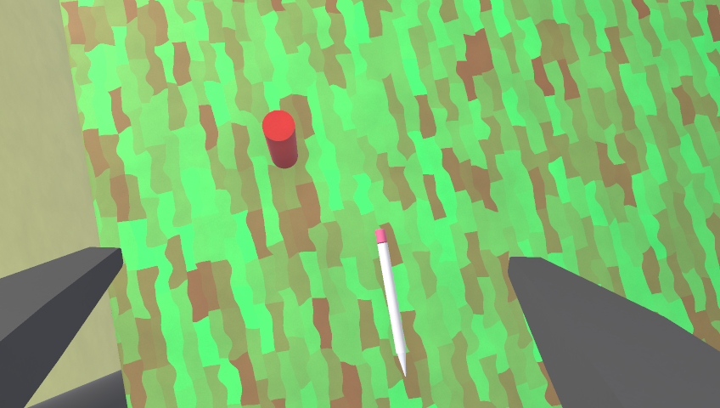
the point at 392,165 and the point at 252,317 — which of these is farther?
the point at 392,165

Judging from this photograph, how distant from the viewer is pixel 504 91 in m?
0.478

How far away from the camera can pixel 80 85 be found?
1.460 ft

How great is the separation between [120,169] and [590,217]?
0.401 metres

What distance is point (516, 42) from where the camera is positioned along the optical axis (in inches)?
19.17

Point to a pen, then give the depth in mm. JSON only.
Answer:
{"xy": [391, 297], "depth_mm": 431}

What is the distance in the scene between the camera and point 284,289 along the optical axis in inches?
17.04

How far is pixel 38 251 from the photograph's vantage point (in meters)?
0.934

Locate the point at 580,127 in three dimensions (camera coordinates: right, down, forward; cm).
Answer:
(19.8, -6.9, 47.9)

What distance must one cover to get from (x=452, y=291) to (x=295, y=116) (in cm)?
19.8

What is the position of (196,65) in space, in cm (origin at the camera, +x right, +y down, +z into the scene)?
(-14.0, -11.9, 45.7)

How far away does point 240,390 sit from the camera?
417 mm

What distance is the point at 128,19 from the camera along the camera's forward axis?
1.502ft

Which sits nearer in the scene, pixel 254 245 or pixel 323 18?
pixel 254 245

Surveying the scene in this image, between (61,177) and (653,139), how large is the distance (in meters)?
1.072

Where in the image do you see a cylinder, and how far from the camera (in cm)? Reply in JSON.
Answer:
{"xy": [281, 138], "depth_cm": 36.8}

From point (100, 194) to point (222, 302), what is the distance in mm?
132

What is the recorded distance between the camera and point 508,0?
0.493 meters

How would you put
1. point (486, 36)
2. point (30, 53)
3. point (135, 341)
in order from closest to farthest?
point (135, 341), point (486, 36), point (30, 53)
